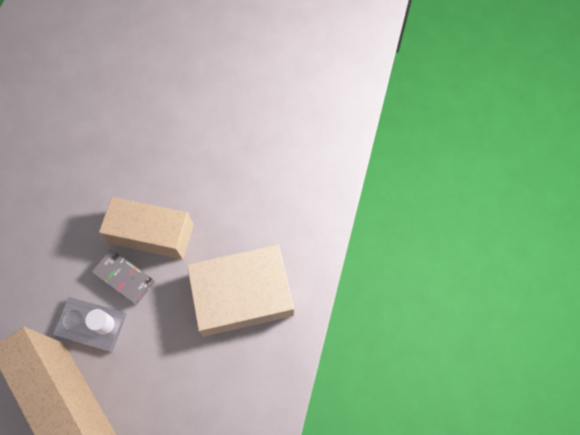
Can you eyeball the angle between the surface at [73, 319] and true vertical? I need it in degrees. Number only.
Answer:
90
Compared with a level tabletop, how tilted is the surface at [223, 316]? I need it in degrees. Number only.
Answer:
0
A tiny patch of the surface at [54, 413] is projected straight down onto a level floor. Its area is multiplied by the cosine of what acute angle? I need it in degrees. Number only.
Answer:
0
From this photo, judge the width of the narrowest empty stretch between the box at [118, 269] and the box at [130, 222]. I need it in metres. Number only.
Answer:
0.012
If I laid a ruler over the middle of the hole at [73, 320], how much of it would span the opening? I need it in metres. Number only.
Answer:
0.029
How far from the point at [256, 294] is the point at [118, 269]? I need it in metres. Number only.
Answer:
0.216
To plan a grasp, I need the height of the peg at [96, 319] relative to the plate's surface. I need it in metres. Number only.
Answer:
0.037
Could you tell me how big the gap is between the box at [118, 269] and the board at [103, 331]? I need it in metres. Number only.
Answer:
0.018
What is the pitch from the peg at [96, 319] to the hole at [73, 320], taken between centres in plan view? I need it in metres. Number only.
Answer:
0.047
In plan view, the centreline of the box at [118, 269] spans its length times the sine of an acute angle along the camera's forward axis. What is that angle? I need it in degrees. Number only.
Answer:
35
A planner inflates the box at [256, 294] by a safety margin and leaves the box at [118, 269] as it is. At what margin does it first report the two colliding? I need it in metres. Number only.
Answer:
0.057
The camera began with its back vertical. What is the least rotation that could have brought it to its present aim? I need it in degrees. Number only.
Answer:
69
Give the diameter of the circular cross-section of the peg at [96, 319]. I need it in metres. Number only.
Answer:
0.029
